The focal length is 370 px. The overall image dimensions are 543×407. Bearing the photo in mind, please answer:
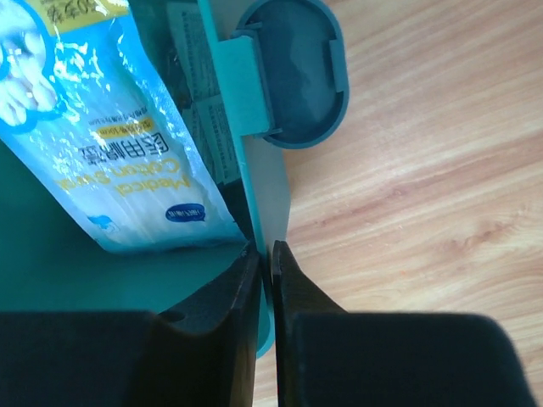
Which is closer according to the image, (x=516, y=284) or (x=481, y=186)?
(x=481, y=186)

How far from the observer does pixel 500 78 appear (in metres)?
0.206

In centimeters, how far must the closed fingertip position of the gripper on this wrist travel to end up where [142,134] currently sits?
7.4

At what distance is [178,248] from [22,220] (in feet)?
0.291

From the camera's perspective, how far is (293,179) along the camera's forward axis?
9.74 inches

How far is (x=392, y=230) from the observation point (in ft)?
0.837

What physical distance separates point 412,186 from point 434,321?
0.223m

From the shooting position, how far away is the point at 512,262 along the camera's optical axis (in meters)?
0.254

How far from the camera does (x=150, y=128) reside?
158 mm

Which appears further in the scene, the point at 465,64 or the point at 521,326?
the point at 521,326

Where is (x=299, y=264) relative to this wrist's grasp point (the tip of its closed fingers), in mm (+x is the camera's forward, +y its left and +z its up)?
(127, -23, -28)

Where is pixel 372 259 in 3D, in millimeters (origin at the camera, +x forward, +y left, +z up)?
(267, -74, -41)

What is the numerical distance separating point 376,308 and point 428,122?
14.8 cm

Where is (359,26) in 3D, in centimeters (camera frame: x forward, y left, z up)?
(20.4, -5.0, 10.1)

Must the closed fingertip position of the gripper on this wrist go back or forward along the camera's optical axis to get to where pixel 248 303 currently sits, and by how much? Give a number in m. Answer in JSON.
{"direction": "back", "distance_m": 0.056}

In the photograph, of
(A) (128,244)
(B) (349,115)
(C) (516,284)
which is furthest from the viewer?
(C) (516,284)

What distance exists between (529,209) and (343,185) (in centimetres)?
12.5

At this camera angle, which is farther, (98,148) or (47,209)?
(47,209)

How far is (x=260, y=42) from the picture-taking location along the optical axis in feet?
0.350

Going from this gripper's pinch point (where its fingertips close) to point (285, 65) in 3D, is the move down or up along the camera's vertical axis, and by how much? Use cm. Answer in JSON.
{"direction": "up", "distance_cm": 6.0}

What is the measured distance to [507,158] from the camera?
22.4 centimetres

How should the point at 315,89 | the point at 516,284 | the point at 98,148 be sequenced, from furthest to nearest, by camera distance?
the point at 516,284 > the point at 98,148 > the point at 315,89

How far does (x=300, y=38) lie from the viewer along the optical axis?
0.109 metres

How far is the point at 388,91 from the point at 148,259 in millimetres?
170

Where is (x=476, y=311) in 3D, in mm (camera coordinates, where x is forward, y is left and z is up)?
(275, -158, -83)

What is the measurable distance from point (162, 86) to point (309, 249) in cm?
16.4

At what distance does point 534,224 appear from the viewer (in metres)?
0.240
